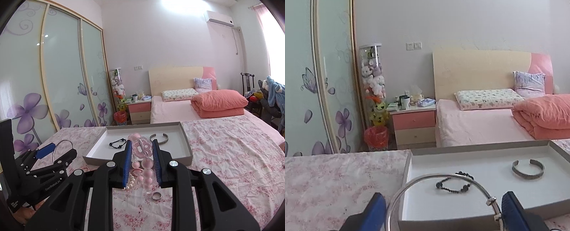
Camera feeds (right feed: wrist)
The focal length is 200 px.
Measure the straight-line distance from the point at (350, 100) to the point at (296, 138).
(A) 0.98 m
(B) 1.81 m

A

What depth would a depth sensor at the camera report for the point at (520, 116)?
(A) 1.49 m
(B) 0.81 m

A

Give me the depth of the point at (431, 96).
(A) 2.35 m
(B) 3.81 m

A

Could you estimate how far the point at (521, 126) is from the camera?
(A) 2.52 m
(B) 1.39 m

B

